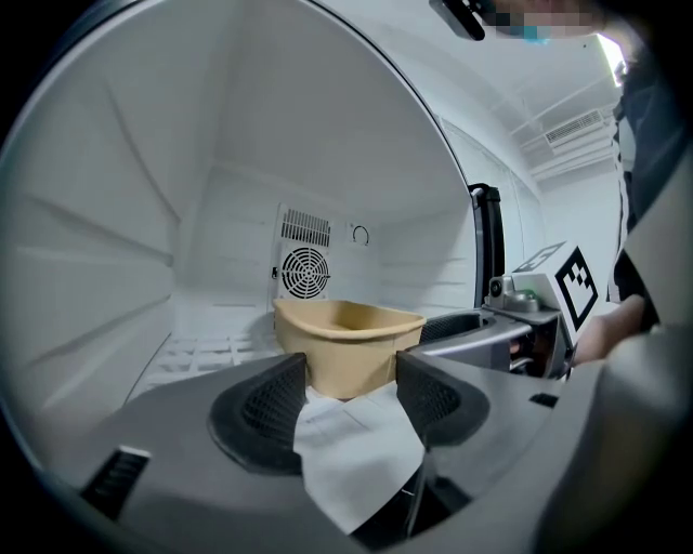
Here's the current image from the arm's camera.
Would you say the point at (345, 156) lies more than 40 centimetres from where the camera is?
no

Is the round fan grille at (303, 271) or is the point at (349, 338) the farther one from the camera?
the round fan grille

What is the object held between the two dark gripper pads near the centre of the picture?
It is a tan, open-topped container.

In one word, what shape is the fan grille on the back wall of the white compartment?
Round

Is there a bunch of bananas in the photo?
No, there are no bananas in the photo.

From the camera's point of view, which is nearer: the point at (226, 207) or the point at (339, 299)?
the point at (226, 207)

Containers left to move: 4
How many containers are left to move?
There are 4 containers left to move.

